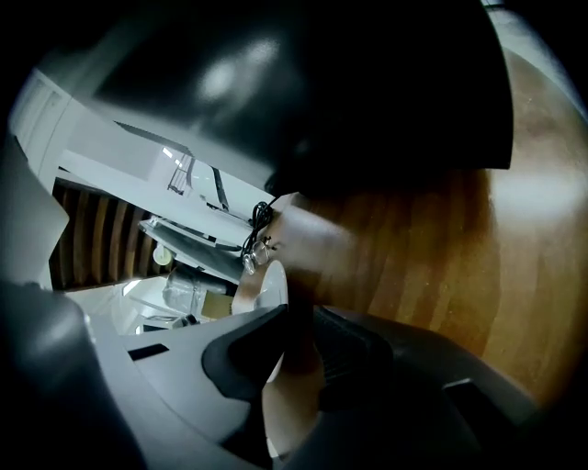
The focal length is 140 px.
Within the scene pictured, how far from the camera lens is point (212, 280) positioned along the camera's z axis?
6.887 feet

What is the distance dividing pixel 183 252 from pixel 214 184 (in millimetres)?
798

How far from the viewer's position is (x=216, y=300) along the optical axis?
1818 millimetres

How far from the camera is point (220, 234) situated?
1.063 m

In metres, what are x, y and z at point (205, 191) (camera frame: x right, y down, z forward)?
(-0.977, -0.511, 1.336)

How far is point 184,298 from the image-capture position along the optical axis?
6.108ft

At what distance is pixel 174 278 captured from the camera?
1870 mm

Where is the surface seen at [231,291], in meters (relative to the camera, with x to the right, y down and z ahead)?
(-1.044, 0.904, 2.135)

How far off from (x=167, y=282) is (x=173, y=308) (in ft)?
1.615

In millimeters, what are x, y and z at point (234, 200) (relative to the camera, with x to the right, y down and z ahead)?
(-647, -405, 1418)

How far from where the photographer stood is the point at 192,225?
95.1cm

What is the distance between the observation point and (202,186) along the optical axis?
50.66 inches

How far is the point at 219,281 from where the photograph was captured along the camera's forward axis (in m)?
2.137

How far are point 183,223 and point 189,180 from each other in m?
0.656

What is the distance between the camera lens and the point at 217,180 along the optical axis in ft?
4.187

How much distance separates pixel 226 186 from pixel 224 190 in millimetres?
43
